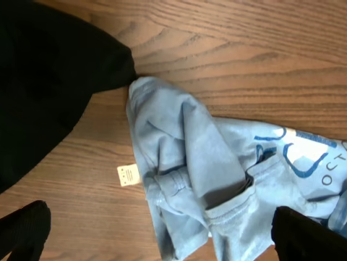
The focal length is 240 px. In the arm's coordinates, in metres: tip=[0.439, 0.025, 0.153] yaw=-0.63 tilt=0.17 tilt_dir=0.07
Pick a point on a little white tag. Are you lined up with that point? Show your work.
Little white tag: pixel (127, 174)
Going straight down, the gripper lands at: (144, 119)
Error right in the image ≈ -0.019 m
Error up in the image ≈ -0.076 m
Image right, in the arm's axes = (cos(yaw), sin(yaw)) = (cos(-0.63), sin(-0.63)) = (0.808, -0.589)
Image up, in the arm's axes = (-sin(yaw), cos(yaw)) = (0.589, 0.808)
Move = error right × image right + error up × image up = -0.019 × (0.808, -0.589) + (-0.076) × (0.589, 0.808) = (-0.060, -0.050) m
New position = tip + move = (0.439, 0.025) + (-0.060, -0.050) = (0.379, -0.025) m
Length of the move = √((-0.060)² + (-0.050)²) = 0.078 m
Lined up (within 0.02 m)? 0.078 ≥ 0.02, so no
